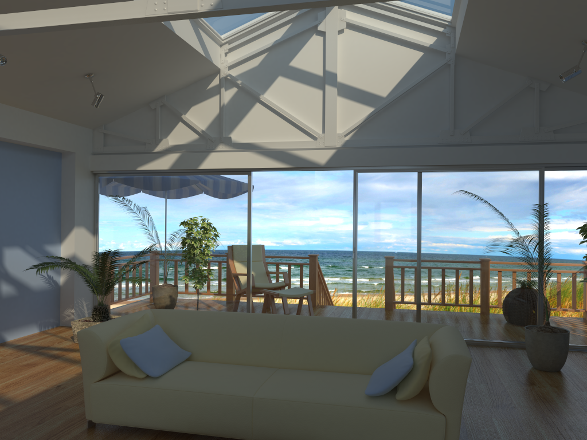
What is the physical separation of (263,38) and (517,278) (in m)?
4.10

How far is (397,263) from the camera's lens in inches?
231

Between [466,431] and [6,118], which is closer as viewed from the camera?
[466,431]

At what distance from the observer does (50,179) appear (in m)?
6.26

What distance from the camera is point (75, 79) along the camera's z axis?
5328mm

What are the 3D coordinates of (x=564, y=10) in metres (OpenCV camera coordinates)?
(2.07, -1.60, 3.88)

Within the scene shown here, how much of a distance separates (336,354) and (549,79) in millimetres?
3897

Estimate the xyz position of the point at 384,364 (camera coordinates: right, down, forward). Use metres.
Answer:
(0.57, 0.89, 3.14)

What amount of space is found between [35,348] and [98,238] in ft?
6.03

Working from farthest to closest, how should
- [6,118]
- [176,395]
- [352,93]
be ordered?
1. [352,93]
2. [6,118]
3. [176,395]

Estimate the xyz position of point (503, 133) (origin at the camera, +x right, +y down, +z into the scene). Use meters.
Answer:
(2.32, -0.95, 5.63)

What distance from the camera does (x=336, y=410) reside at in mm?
2853

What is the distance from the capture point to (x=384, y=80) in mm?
5923

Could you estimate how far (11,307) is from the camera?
5.68 meters

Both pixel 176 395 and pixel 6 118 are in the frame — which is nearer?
pixel 176 395

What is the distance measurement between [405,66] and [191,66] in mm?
2502

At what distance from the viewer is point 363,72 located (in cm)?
598

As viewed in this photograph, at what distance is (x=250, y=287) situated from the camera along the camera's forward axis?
630cm

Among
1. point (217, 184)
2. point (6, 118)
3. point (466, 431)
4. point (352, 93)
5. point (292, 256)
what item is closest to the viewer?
point (466, 431)

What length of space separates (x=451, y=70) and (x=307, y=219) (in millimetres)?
7325

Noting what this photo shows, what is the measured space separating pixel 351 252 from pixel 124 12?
421 inches

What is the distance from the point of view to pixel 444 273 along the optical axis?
574 centimetres

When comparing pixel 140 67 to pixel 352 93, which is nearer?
pixel 140 67
